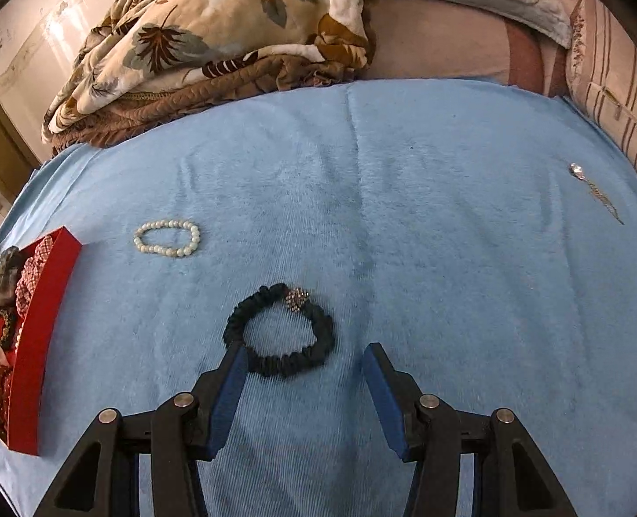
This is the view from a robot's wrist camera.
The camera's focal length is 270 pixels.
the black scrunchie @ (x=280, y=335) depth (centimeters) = 13.7
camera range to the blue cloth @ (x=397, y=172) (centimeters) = 19.5
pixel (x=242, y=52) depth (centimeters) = 29.8
